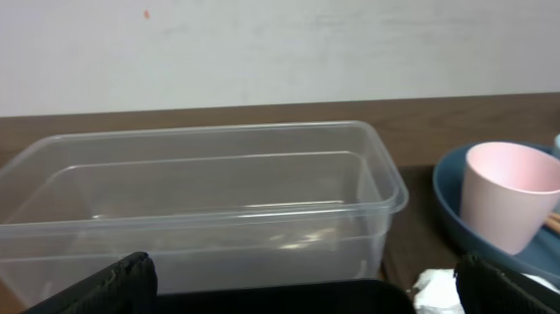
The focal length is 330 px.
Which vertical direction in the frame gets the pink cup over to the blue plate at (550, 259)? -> Down.
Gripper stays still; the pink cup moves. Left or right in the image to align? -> Left.
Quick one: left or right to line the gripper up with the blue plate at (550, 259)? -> Right.
